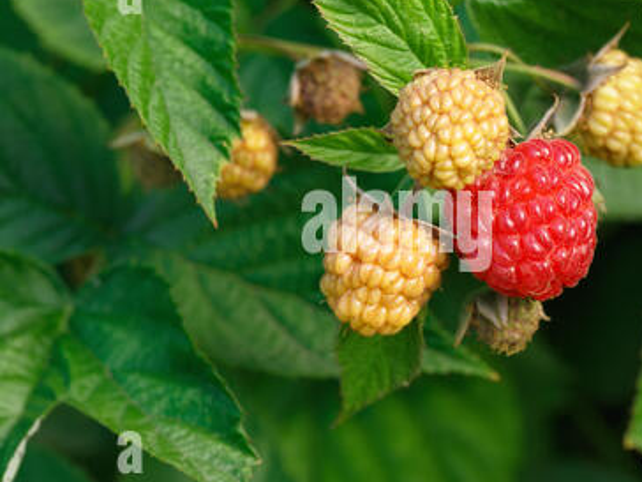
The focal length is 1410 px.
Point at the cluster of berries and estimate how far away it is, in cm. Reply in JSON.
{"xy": [478, 182], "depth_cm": 19.3}
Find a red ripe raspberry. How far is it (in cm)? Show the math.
Position in the image: (530, 219)
Opposite edges: (508, 295), (554, 140)
Apparent size = sqrt((554 - 508)^2 + (295 - 140)^2) = 162 px
Actual size: about 2.2 cm
Depth = focal length * actual size / apparent size = 1410 * 2.2 / 162 = 19.1 cm
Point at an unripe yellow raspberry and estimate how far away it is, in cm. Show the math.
Position in the image: (380, 269)
Opposite edges: (374, 334), (381, 212)
Apparent size = sqrt((381 - 374)^2 + (334 - 212)^2) = 122 px
Actual size: about 1.7 cm
Depth = focal length * actual size / apparent size = 1410 * 1.7 / 122 = 19.6 cm
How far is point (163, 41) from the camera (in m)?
0.21
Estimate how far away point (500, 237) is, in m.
0.19
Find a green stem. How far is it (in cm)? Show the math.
Position in the image: (526, 67)
Opposite edges: (470, 45), (581, 87)
Apparent size = sqrt((581 - 470)^2 + (87 - 45)^2) = 119 px
Actual size: about 1.8 cm
Depth = focal length * actual size / apparent size = 1410 * 1.8 / 119 = 21.3 cm
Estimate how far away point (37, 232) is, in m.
0.26
